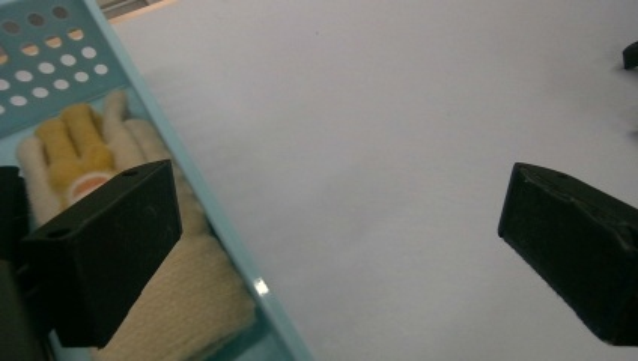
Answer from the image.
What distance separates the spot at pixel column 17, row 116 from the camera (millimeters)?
243
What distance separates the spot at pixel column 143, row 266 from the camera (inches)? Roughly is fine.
3
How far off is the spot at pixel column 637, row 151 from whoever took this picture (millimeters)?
254
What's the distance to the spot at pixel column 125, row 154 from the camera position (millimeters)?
191
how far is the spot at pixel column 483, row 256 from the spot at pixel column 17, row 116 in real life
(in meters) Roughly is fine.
0.35
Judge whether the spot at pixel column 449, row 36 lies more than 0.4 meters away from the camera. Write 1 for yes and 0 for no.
0
